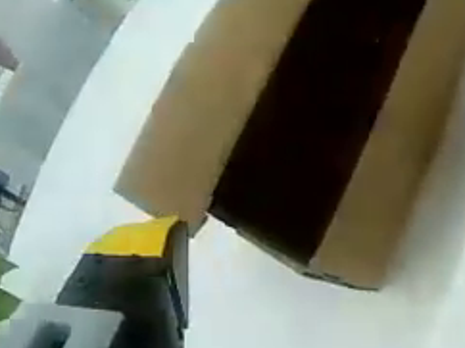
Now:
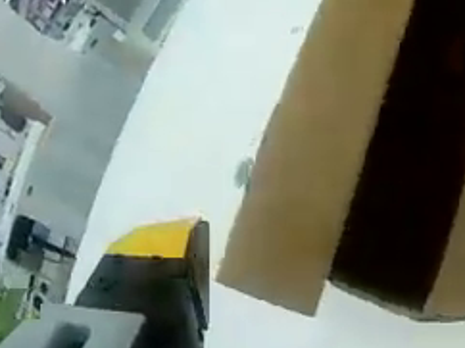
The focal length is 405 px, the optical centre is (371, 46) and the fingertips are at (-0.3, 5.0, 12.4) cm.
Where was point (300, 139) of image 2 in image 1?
[205, 84]
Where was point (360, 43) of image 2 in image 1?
[273, 6]
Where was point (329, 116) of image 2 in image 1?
[231, 66]
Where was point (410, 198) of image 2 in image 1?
[313, 157]
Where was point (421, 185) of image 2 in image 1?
[325, 146]
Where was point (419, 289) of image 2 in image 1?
[308, 245]
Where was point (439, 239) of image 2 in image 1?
[330, 200]
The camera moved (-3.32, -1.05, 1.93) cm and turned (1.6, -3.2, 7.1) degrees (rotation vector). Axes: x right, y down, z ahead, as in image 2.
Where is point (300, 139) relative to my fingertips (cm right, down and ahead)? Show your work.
In image 1: (205, 84)
Lens distortion: too large to triangulate
Depth ≈ 15.9 cm
Right of the camera = (x − centre x) × depth ÷ focal length = (300 − 371) × 15.9 ÷ 405 = -2.8 cm
Down from the camera = (y − centre y) × depth ÷ focal length = (139 − 46) × 15.9 ÷ 405 = 3.7 cm
Offset = (right, down, depth) − fingertips = (-2.8, 3.7, 15.9) − (-0.3, 5.0, 12.4) = (-2.5, -1.3, 3.5) cm
Between the fingers? no
